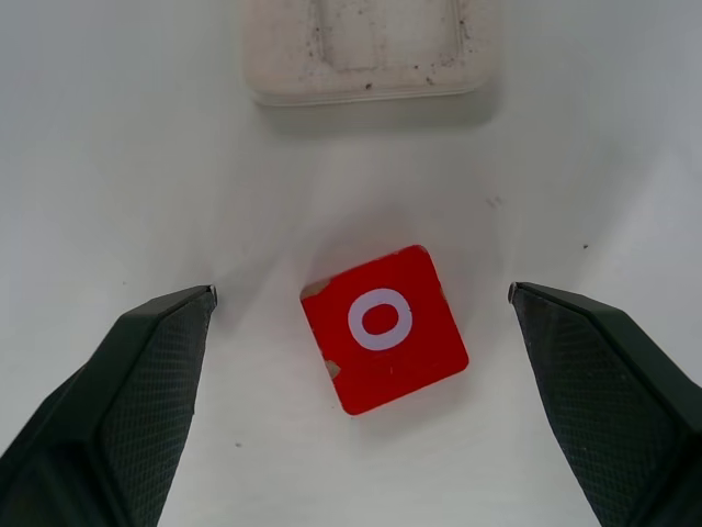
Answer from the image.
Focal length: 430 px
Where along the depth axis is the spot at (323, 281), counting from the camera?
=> 9.8 cm
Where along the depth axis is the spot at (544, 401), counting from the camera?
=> 8.8 cm
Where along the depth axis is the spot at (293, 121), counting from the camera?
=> 10.2 cm
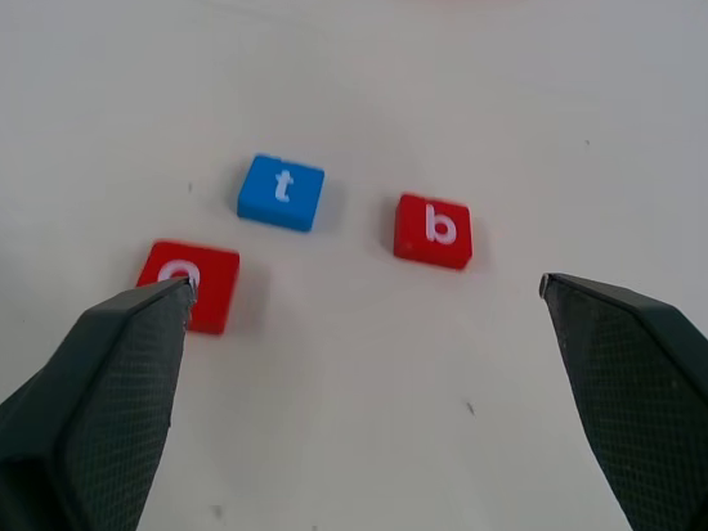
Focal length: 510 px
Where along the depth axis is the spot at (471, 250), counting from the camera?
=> 20.9 cm
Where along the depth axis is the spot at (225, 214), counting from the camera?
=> 20.5 cm
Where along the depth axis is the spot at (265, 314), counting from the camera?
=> 18.0 cm
